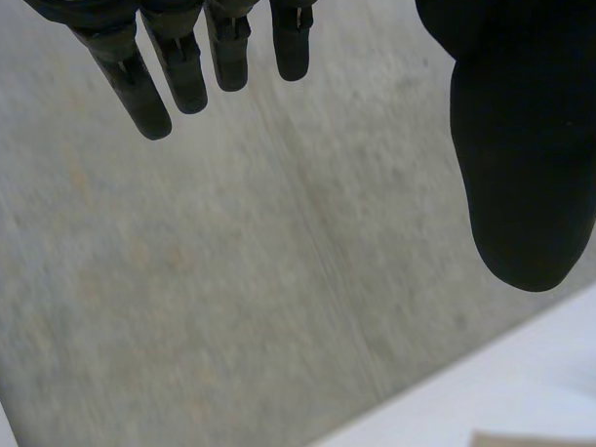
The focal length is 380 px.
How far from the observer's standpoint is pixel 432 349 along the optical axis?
75.2cm

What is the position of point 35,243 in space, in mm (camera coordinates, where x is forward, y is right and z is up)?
(625, -427, -33)

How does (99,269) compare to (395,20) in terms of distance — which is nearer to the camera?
(99,269)

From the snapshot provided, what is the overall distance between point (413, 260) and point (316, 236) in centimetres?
20.3

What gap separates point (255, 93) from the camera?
2.368ft

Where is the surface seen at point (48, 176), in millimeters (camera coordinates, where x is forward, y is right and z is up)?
(637, -414, 79)

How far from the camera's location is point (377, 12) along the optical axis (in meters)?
0.786

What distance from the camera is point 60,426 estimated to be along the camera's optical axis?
611 mm

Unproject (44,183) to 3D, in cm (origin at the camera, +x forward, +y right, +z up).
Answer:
(63.5, -41.9, 6.5)

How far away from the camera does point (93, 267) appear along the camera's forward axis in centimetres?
64.0

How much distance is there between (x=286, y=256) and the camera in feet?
2.323

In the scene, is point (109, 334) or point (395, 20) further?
point (395, 20)

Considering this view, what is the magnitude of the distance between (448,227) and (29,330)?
30.44 inches

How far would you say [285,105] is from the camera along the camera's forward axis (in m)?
0.732

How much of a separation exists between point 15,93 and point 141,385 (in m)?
0.528

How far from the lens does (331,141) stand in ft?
2.442

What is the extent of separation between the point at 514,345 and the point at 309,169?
0.526 m

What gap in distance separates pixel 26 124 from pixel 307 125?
480 millimetres

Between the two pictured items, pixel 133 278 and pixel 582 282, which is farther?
pixel 582 282

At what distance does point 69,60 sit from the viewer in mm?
657

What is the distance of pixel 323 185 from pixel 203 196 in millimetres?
224
